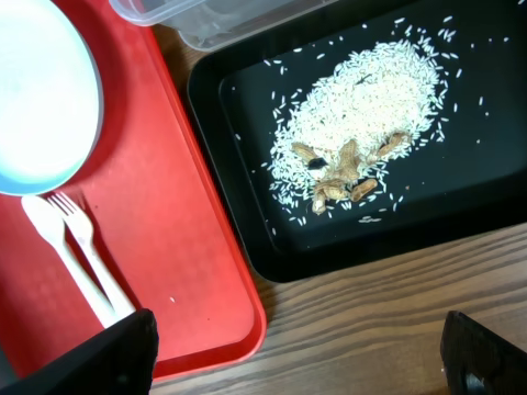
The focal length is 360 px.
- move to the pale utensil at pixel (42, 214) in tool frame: 25.0 centimetres to the left, 8.7 centimetres down, 23.1 centimetres forward
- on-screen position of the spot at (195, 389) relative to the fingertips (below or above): below
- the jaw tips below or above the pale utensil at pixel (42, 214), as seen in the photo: below
